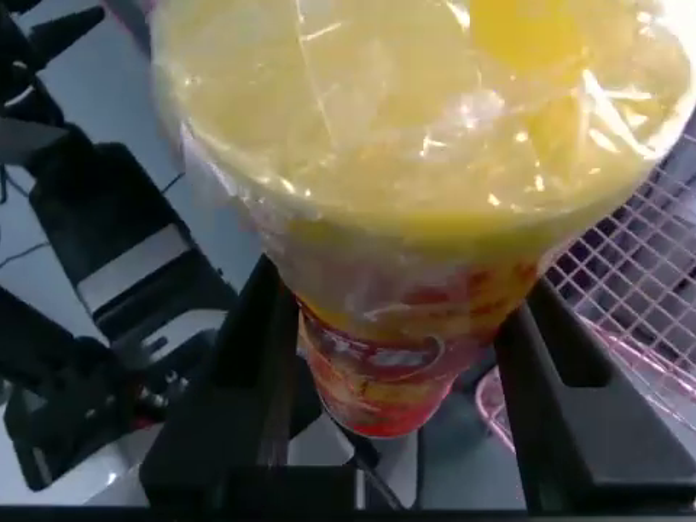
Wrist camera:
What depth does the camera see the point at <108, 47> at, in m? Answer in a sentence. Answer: In this image, the depth of the point at <108, 47> is roughly 1.899 metres.
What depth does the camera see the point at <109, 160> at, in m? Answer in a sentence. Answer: In this image, the depth of the point at <109, 160> is roughly 0.627 metres.
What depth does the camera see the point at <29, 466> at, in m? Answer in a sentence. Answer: In this image, the depth of the point at <29, 466> is roughly 0.390 metres.
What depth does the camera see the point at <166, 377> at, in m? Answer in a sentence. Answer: In this image, the depth of the point at <166, 377> is roughly 0.488 metres.
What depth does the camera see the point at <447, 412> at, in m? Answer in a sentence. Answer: In this image, the depth of the point at <447, 412> is roughly 0.994 metres.
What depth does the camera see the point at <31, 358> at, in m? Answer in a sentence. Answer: In this image, the depth of the point at <31, 358> is roughly 0.335 metres.
